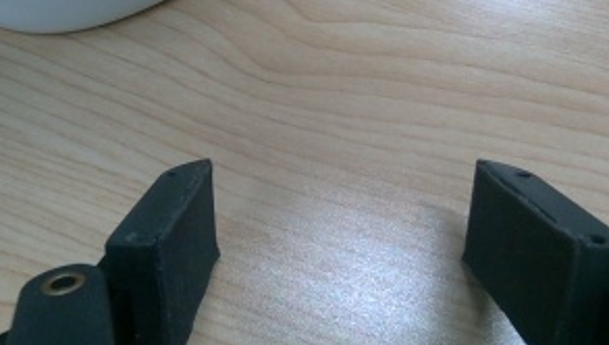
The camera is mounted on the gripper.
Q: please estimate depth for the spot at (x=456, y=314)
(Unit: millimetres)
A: approx. 101 mm
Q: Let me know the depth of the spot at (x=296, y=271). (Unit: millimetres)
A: approx. 106 mm
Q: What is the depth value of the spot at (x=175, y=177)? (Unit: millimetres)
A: approx. 86 mm
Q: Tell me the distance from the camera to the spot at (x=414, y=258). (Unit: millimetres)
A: approx. 107 mm
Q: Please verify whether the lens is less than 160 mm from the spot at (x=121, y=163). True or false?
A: true
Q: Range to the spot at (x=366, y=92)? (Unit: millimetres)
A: approx. 132 mm
